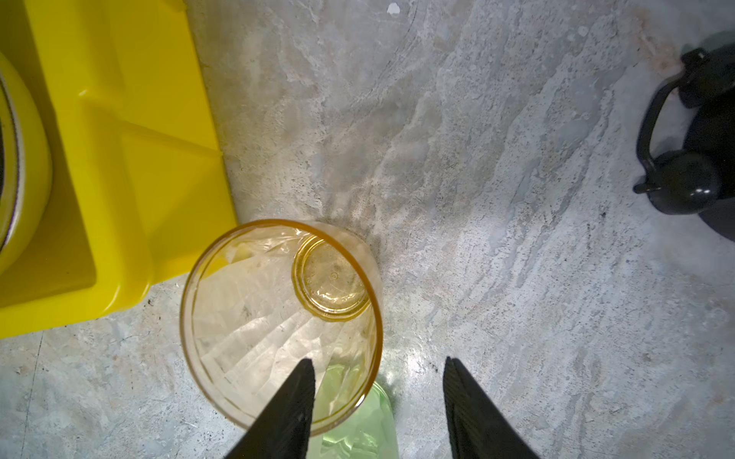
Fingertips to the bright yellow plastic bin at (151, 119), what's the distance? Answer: Something like 15.3 cm.
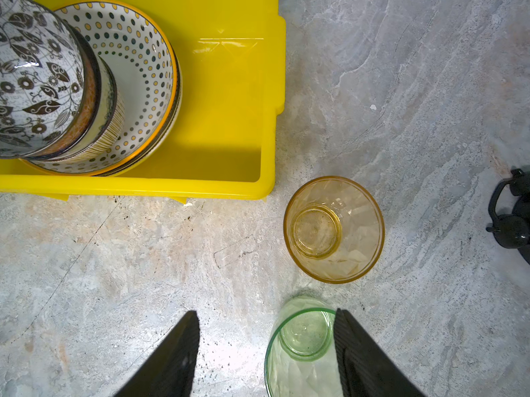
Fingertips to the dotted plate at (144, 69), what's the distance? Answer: Something like 31.2 cm.
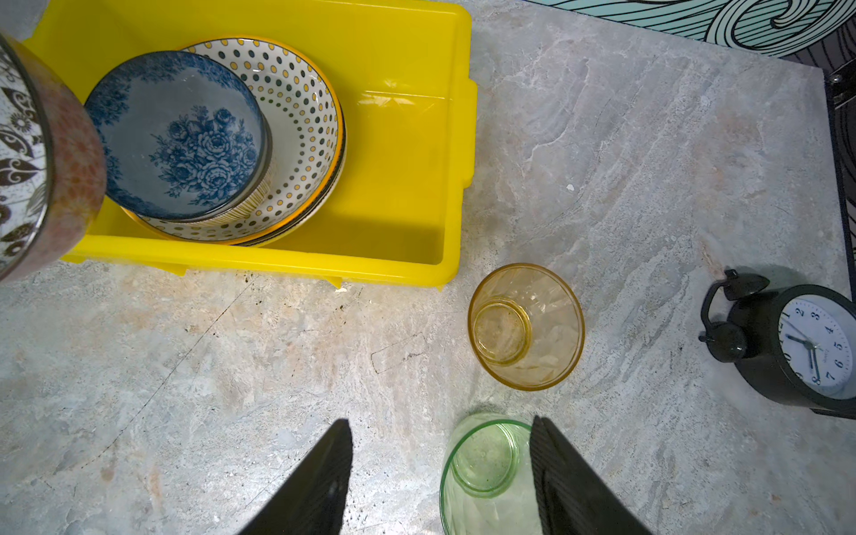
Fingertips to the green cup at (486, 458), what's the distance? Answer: Something like 21.4 cm.
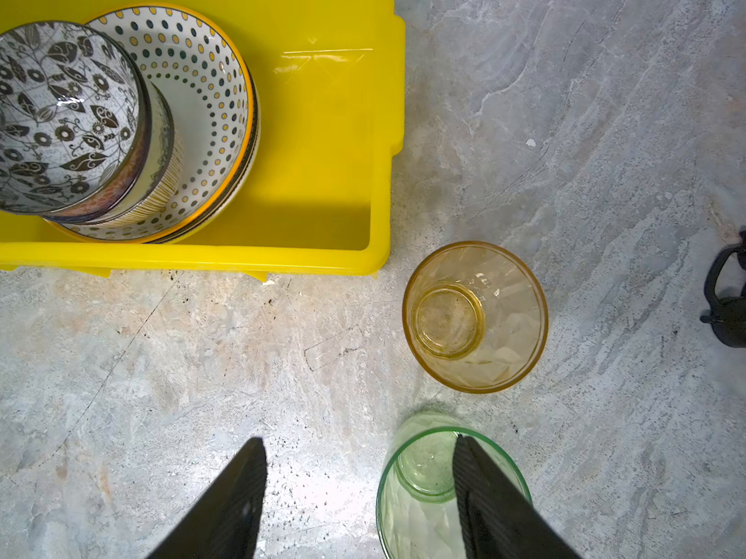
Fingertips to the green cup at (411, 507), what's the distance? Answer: Something like 20.4 cm.
